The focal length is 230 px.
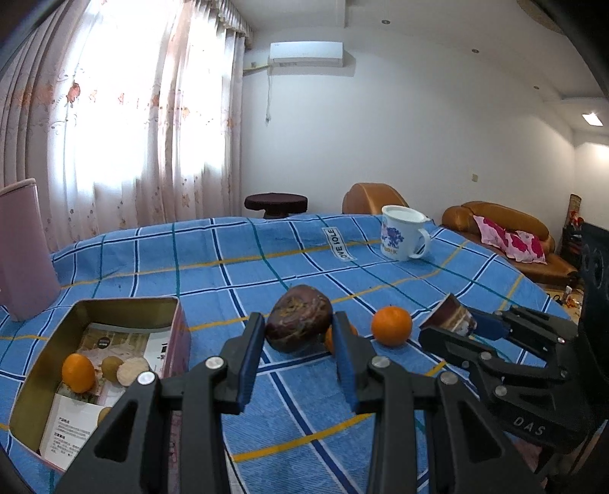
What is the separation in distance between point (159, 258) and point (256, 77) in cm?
267.0

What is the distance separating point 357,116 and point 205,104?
5.115 ft

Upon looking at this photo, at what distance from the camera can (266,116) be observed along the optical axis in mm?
2211

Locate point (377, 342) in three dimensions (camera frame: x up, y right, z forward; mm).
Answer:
(-90, 86, 232)

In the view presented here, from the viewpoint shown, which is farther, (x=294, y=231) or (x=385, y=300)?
(x=294, y=231)

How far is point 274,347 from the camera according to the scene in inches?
4.50

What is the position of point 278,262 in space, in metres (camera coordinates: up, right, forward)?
(-0.003, -0.033, 0.409)

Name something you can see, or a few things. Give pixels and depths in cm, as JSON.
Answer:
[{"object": "open tin box", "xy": [126, 304], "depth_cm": 20.3}, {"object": "dark purple-brown fruit", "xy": [299, 317], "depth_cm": 11.1}, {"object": "orange", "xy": [392, 326], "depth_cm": 22.0}, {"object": "blue checked tablecloth", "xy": [266, 258], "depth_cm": 41.4}, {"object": "white printed mug", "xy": [401, 237], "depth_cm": 42.8}]

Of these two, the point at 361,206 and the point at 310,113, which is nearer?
the point at 361,206

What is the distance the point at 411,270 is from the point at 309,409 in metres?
0.342

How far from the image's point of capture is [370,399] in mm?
64

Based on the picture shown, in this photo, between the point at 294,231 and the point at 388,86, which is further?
the point at 388,86

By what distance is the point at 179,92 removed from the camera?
3.701 ft

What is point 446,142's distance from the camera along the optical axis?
6.671 ft

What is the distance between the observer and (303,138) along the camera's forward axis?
2283 millimetres

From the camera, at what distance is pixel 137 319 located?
0.700 ft

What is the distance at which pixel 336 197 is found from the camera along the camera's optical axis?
248.1cm

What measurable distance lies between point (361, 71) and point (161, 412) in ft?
9.548
